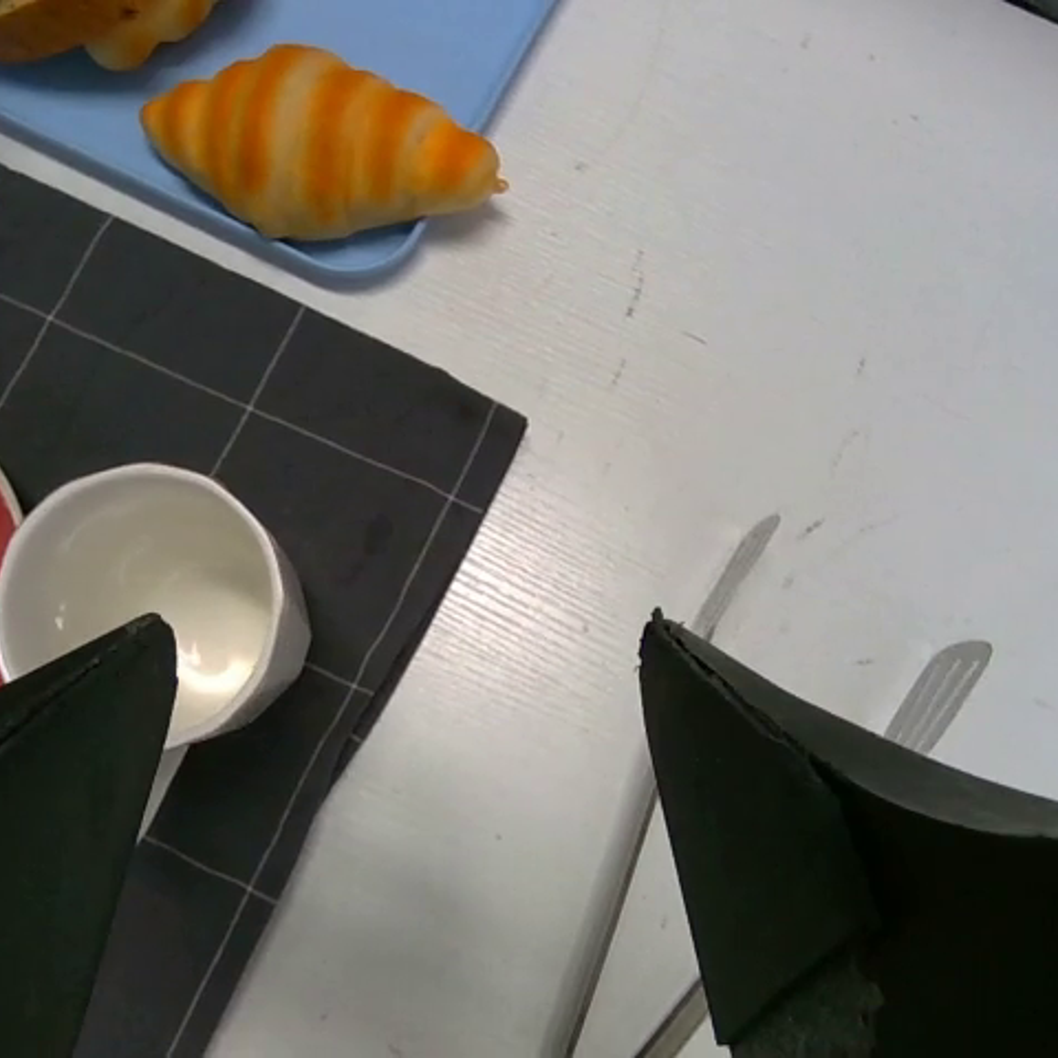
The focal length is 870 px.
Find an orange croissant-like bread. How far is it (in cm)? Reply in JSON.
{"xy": [303, 142], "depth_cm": 33.8}
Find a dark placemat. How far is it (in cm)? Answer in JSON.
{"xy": [87, 347], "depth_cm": 37.2}
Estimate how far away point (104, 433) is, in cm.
36.6
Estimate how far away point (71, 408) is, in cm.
36.7
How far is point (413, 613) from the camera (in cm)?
35.3
